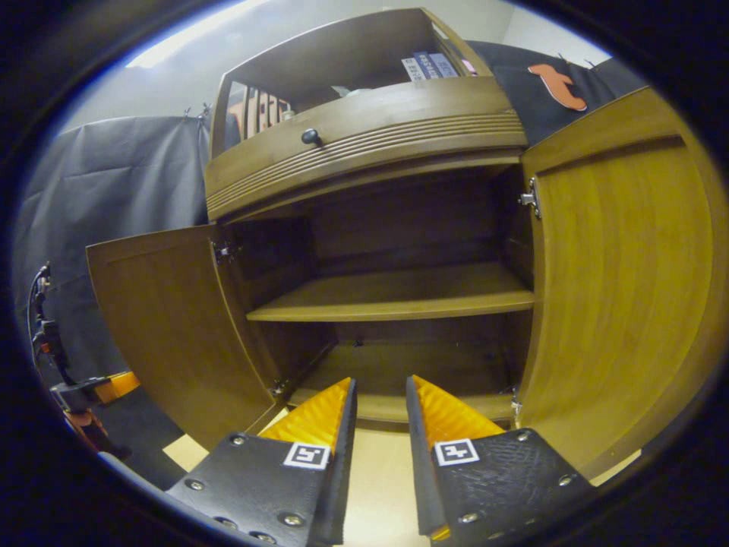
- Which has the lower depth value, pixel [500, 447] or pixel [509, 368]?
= pixel [500, 447]
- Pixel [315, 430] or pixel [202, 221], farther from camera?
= pixel [202, 221]
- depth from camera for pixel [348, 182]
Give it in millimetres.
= 299
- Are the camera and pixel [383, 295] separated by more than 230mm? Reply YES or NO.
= YES
